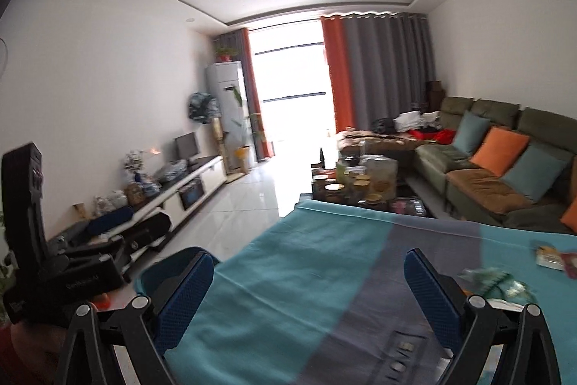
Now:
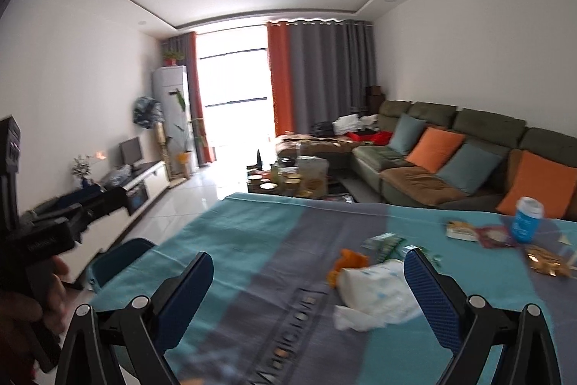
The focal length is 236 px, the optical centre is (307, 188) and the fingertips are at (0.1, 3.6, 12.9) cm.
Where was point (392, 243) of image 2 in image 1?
[496, 278]
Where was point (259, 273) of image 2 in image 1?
[348, 311]
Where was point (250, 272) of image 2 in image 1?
[337, 309]
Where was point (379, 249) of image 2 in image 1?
[479, 282]
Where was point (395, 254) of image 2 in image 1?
[497, 291]
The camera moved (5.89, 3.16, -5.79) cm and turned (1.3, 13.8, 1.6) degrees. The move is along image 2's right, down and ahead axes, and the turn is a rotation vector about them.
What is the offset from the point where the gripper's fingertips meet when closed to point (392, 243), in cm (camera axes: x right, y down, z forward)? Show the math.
Match in image 1: (496, 278)
Lens distortion: too large to triangulate
Depth ~ 30.6 cm
Right of the camera ~ 11.8 cm
Down from the camera ~ 7.6 cm
Offset = (right, down, depth) - fingertips = (11.8, 7.6, 30.6) - (0.1, 3.6, 12.9) = (11.7, 4.0, 17.7) cm
Between the fingers? no
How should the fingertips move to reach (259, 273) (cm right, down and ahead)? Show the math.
Match in image 1: (348, 311)
Lens distortion: too large to triangulate
Depth ~ 30.9 cm
Right of the camera ~ -6.7 cm
Down from the camera ~ 11.9 cm
Offset = (right, down, depth) - fingertips = (-6.7, 11.9, 30.9) - (0.1, 3.6, 12.9) = (-6.8, 8.3, 18.0) cm
Between the fingers? no
